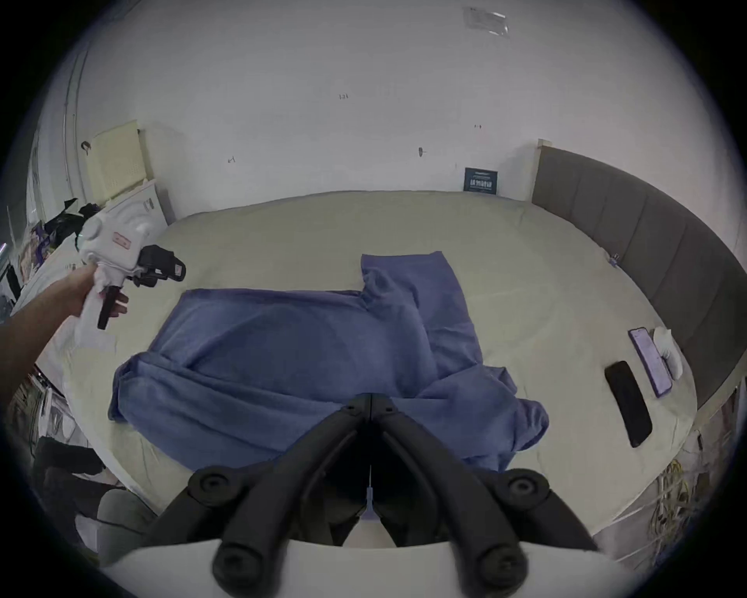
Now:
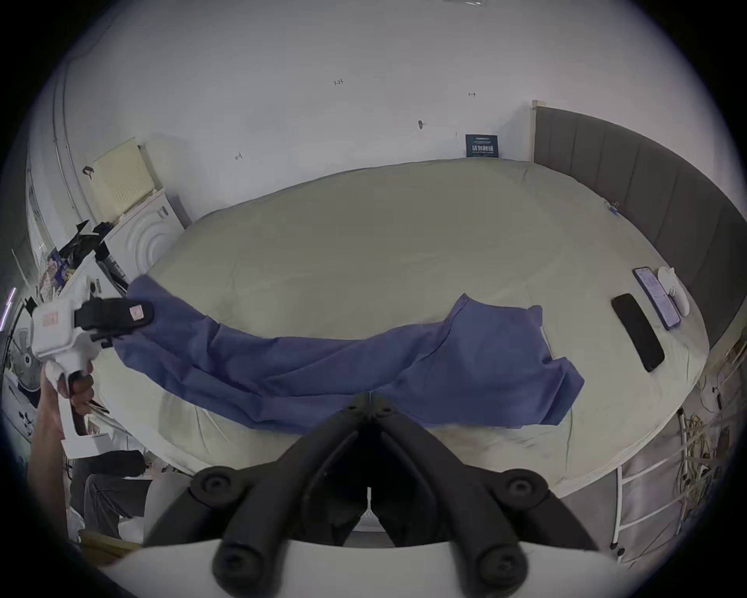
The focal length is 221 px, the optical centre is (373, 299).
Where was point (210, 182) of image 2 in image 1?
[200, 181]
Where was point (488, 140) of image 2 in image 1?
[487, 176]
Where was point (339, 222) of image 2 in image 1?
[316, 249]
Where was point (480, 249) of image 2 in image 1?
[468, 303]
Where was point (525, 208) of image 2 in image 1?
[521, 255]
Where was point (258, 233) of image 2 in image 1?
[232, 248]
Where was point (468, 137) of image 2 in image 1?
[468, 170]
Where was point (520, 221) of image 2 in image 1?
[515, 270]
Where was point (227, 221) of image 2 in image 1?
[208, 226]
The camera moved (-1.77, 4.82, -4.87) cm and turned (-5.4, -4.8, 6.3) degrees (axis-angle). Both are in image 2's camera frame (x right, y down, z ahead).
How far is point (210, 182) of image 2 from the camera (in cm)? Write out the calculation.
Match in image 1: (200, 181)
Lens distortion: too large to triangulate
Estimated depth ≈ 99.0 cm
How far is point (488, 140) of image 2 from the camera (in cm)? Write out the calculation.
Match in image 1: (487, 176)
Lens distortion: too large to triangulate
Estimated depth ≈ 81.9 cm
